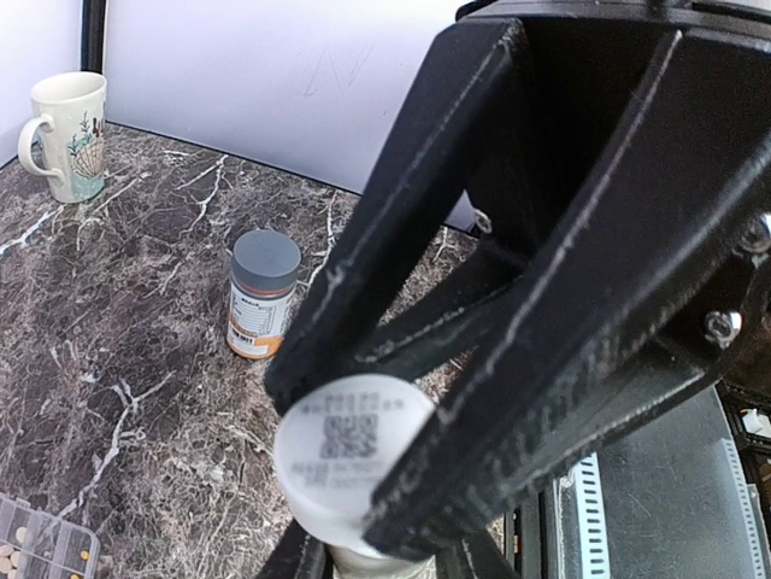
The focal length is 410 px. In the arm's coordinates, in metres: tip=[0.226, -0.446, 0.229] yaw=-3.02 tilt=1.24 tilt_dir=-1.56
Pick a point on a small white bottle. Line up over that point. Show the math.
Small white bottle: at (341, 439)
Spot straight below the gripper: (385, 510)
Offset right in the picture ~ -0.021 m
Offset up in the picture ~ -0.002 m
Picture right, in the arm's axes = (cos(yaw), sin(yaw)) = (cos(-3.02), sin(-3.02)) = (-0.993, -0.121)
Picture up, in the arm's axes = (-sin(yaw), cos(yaw)) = (0.121, -0.993)
Move = offset right * picture right + offset up * picture up = -0.021 * (-0.993, -0.121) + (-0.002) * (0.121, -0.993) = (0.021, 0.005) m
Target = tip + move = (0.226, -0.446) + (0.021, 0.005) = (0.247, -0.441) m
Distance to move = sqrt(0.021**2 + 0.005**2) = 0.022 m
Lined up already (within 0.02 m)? 0.022 >= 0.02, so no
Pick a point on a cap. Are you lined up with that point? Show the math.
Cap: at (266, 258)
Spot straight below the gripper: (385, 510)
Offset right in the picture ~ -0.052 m
Offset up in the picture ~ 0.198 m
Picture right, in the arm's axes = (cos(yaw), sin(yaw)) = (cos(-3.02), sin(-3.02)) = (-0.993, -0.121)
Picture up, in the arm's axes = (-sin(yaw), cos(yaw)) = (0.121, -0.993)
Move = offset right * picture right + offset up * picture up = -0.052 * (-0.993, -0.121) + 0.198 * (0.121, -0.993) = (0.076, -0.190) m
Target = tip + move = (0.226, -0.446) + (0.076, -0.190) = (0.302, -0.636) m
Distance to move = sqrt(0.076**2 + (-0.190)**2) = 0.205 m
Lined up (within 0.02 m)? 0.205 >= 0.02, so no
